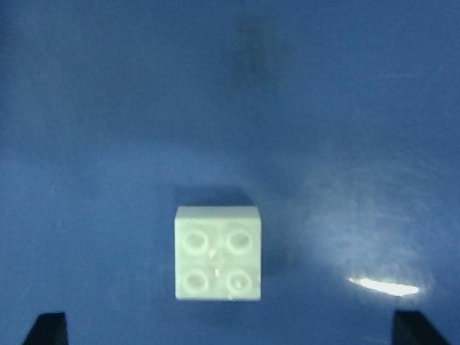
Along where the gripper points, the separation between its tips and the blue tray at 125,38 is 54 millimeters.
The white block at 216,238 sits 193 millimeters from the camera.
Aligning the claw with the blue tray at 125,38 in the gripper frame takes 38 millimeters to the left and 87 millimeters up.
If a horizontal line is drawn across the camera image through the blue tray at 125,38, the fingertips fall below it.
